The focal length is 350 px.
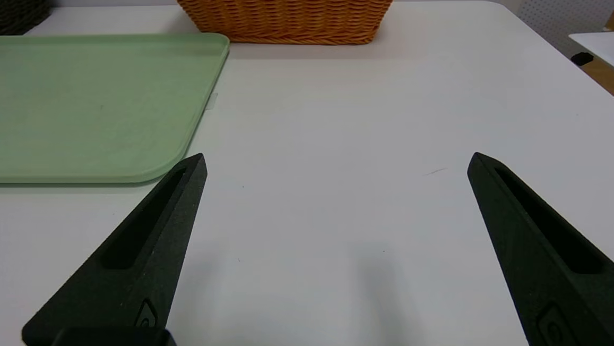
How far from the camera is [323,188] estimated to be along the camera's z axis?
0.819 feet

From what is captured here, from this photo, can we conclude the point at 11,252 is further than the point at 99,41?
No

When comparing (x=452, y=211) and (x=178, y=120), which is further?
(x=178, y=120)

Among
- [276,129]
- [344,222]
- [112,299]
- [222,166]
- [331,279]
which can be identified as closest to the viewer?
[112,299]

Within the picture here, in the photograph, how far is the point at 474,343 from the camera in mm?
166

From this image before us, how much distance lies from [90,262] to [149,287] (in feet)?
0.046

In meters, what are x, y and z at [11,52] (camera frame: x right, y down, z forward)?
(-0.367, -0.149, 0.429)

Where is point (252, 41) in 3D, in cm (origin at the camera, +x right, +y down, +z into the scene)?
(-7.1, -17.2, 45.6)

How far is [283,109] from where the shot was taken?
0.332m

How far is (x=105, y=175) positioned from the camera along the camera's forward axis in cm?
25.6

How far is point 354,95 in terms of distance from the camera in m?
0.350

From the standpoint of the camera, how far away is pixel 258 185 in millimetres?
253

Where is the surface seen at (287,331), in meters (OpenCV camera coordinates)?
(-0.010, 0.080, 0.172)

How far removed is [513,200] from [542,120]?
269 mm

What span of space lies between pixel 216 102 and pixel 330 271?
22.0 centimetres

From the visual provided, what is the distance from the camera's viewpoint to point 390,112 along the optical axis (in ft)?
1.065

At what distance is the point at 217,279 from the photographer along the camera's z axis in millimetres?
194

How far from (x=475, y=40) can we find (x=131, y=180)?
1.453ft

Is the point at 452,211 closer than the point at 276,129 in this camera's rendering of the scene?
Yes

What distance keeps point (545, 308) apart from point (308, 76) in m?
0.336

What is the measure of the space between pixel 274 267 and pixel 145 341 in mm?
144

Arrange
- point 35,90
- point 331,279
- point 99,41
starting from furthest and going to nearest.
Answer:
point 99,41, point 35,90, point 331,279

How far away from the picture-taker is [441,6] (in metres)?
0.547
